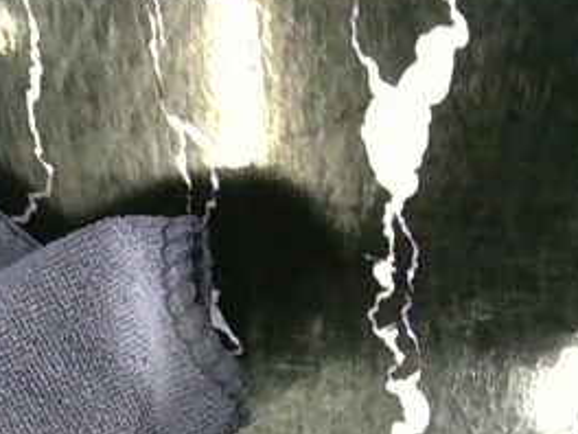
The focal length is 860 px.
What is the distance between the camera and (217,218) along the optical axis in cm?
15.8

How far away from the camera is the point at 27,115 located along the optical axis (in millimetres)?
163

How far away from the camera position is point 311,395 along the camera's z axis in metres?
0.165

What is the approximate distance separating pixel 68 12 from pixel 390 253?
7.0 centimetres

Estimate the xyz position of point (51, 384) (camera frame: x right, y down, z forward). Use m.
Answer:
(-0.044, 0.031, 0.152)

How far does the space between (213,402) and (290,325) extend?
0.077ft

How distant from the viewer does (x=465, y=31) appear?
135 millimetres

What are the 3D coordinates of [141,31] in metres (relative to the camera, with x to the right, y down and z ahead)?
(-0.026, -0.031, 0.151)

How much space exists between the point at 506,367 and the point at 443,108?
0.046 meters

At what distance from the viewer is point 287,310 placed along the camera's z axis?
0.160 meters

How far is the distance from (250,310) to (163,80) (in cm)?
4.5

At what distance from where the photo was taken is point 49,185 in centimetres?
16.7

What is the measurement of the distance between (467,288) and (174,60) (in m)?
0.063

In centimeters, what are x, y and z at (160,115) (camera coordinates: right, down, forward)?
(-2.3, -1.8, 15.5)

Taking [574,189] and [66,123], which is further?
[66,123]

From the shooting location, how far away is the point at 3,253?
0.559ft

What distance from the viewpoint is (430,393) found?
0.157m

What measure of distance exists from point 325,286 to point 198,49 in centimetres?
4.7

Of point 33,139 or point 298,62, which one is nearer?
point 298,62

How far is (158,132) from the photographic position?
156 mm
